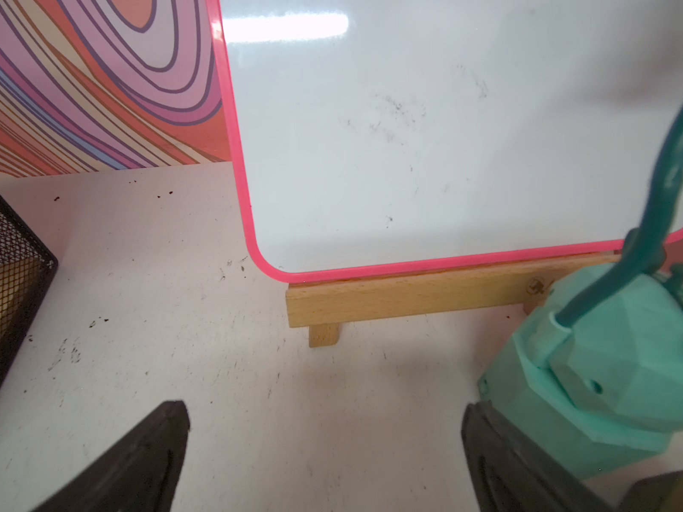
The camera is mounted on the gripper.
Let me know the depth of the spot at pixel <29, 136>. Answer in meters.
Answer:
0.36 m
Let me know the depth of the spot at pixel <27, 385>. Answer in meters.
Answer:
0.18 m
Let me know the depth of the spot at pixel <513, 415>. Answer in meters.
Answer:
0.14 m
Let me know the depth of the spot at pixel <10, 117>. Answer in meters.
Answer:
0.34 m
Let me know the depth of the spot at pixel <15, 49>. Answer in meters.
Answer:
0.31 m
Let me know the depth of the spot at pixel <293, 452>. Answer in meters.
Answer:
0.16 m
